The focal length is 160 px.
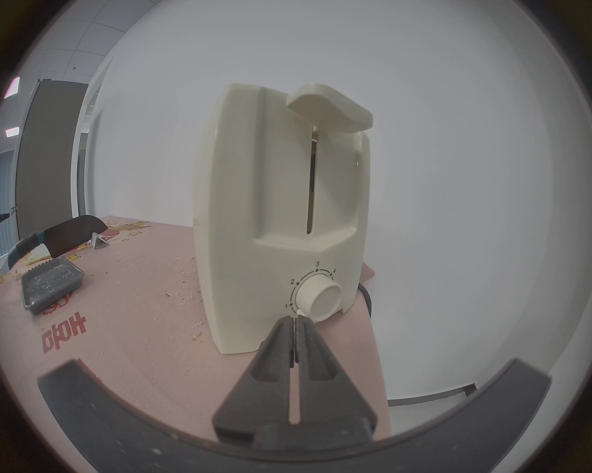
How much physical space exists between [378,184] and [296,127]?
0.273 metres

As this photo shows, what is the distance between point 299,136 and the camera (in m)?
0.079

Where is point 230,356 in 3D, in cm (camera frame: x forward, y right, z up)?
(8.7, -4.4, -8.2)

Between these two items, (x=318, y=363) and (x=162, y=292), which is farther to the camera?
(x=162, y=292)

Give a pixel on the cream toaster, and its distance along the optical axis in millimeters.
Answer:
(277,216), 81 millimeters

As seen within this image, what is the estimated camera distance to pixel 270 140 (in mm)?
71

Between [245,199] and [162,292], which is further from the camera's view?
[162,292]

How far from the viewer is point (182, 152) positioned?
1.244 feet

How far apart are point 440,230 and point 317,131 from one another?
354 millimetres

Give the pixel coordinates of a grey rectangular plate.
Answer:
[50,284]

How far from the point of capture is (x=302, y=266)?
9.5cm

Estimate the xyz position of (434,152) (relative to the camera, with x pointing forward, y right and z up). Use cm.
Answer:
(24.5, 28.8, 17.2)

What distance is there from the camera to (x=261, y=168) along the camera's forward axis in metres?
0.073

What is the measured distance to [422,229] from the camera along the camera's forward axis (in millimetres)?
285

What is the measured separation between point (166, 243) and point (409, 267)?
1.751 feet

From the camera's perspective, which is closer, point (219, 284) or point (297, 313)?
point (219, 284)

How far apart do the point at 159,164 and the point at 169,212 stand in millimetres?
173

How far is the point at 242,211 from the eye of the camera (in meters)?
0.071

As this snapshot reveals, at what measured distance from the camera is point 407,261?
0.311 metres
